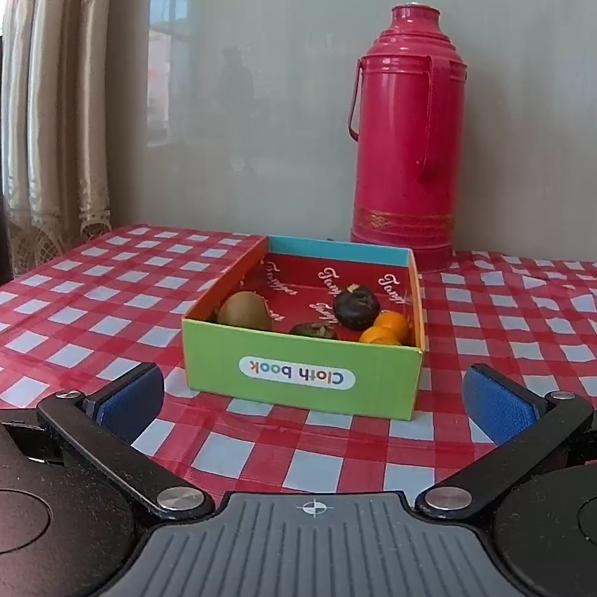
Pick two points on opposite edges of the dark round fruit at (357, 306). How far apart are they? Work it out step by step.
True span ≈ 4.3 cm
Edge pixels: (340, 322), (373, 293)
Span in the image = √((373 - 340)² + (322 - 293)²) = 44 px
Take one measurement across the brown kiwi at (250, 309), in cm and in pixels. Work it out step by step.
True span ≈ 3.7 cm
Edge pixels: (221, 305), (268, 313)
Span in the image = √((268 - 221)² + (313 - 305)²) = 48 px
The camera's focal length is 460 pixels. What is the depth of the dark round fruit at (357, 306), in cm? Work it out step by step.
Depth = focal length · true span / span in the image = 460 · 4.3 / 44 = 45.0 cm
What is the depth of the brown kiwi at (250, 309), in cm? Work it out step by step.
Depth = focal length · true span / span in the image = 460 · 3.7 / 48 = 35.5 cm
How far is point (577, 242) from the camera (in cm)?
68.7
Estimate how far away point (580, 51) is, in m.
0.60
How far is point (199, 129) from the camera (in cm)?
75.9
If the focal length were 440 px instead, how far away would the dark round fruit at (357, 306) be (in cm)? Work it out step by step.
Depth = focal length · true span / span in the image = 440 · 4.3 / 44 = 43.0 cm
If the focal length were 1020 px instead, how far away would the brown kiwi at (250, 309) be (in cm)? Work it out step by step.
Depth = focal length · true span / span in the image = 1020 · 3.7 / 48 = 78.6 cm
